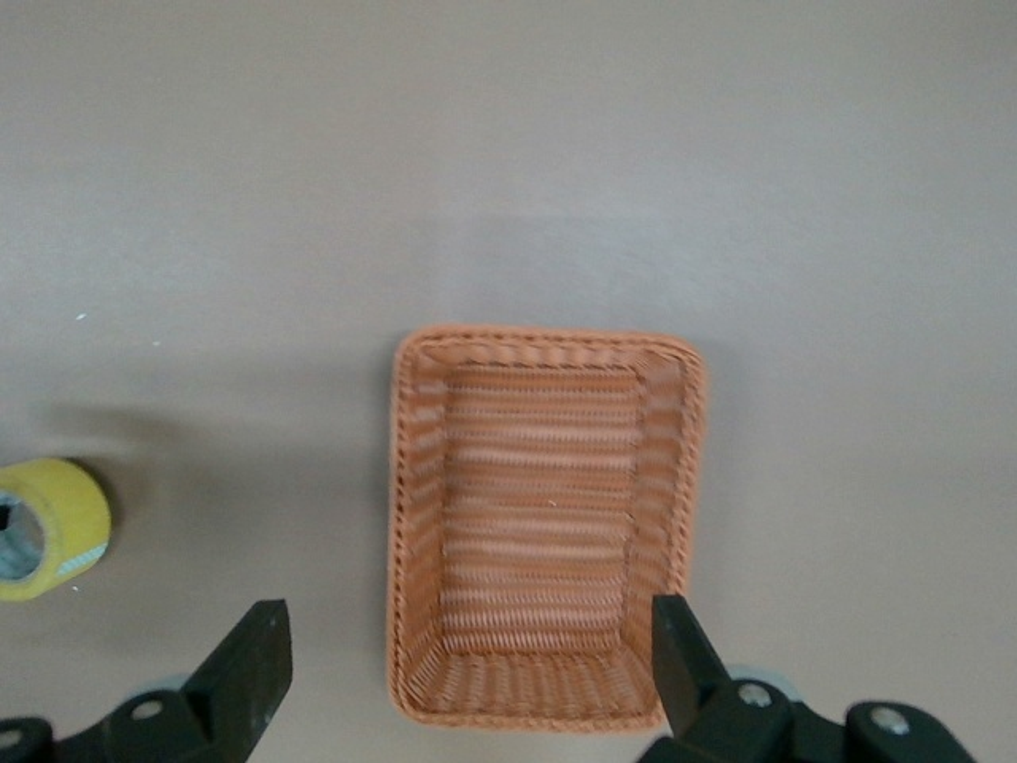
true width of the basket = 23.9 centimetres
